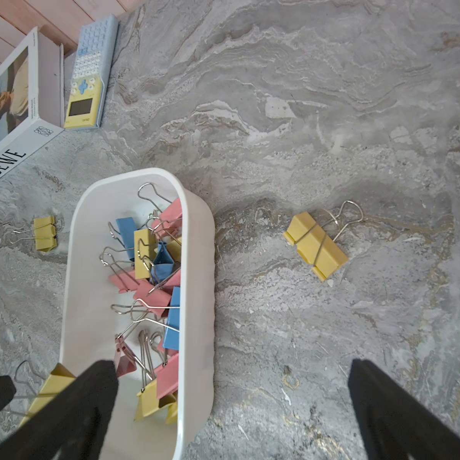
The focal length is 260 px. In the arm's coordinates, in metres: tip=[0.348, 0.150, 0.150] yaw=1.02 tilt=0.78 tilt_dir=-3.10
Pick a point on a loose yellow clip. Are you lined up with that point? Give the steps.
Loose yellow clip: at (314, 244)
Spot straight below the gripper: (316, 317)
Offset right in the image ≈ 0.005 m
Offset up in the image ≈ 0.056 m
Image right, in the arm's axes = (cos(yaw), sin(yaw)) = (cos(1.02), sin(1.02)) = (0.523, 0.852)
Image up, in the arm's axes = (-sin(yaw), cos(yaw)) = (-0.852, 0.523)
Move = offset right × image right + offset up × image up = 0.005 × (0.523, 0.852) + 0.056 × (-0.852, 0.523) = (-0.045, 0.034) m
Target = tip + move = (0.348, 0.150) + (-0.045, 0.034) = (0.303, 0.184) m
Length of the move = √((-0.045)² + 0.034²) = 0.056 m
Lined up (within 0.02 m)? 0.056 ≥ 0.02, so no
